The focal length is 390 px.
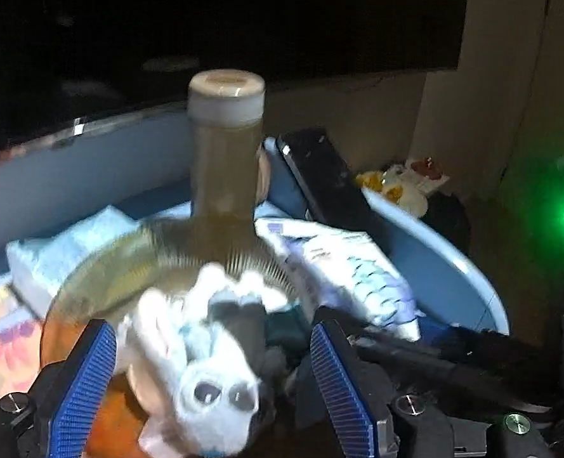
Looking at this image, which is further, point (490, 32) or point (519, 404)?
point (490, 32)

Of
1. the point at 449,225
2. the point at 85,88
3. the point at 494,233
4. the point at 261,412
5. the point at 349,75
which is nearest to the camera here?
the point at 261,412

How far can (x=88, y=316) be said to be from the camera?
0.310 metres

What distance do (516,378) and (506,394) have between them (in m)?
0.012

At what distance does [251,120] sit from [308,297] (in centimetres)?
18.3

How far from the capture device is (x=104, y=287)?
33.1 centimetres

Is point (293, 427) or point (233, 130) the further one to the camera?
point (233, 130)

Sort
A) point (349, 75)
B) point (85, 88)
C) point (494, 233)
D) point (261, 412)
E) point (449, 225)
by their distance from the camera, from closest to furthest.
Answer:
point (261, 412)
point (85, 88)
point (349, 75)
point (449, 225)
point (494, 233)

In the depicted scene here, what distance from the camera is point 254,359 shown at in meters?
0.278

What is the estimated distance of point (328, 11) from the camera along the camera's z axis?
458 millimetres

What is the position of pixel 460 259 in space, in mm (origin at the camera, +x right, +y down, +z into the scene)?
(190, 31, 382)

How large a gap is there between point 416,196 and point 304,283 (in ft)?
2.618

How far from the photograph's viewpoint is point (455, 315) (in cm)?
39.1

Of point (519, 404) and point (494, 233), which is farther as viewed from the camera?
point (494, 233)

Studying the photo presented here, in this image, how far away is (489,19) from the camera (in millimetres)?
1208

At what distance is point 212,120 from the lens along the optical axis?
0.329 meters

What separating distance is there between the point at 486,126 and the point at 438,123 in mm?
737

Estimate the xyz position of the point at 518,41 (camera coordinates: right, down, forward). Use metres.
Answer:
(1.302, -0.952, 1.610)

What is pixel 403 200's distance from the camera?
927mm

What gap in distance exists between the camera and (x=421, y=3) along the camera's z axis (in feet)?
1.993

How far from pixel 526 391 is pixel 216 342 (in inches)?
8.49

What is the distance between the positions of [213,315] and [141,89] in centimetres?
21.6

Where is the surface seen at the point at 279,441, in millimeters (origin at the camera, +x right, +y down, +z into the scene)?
(4, 154, 255)
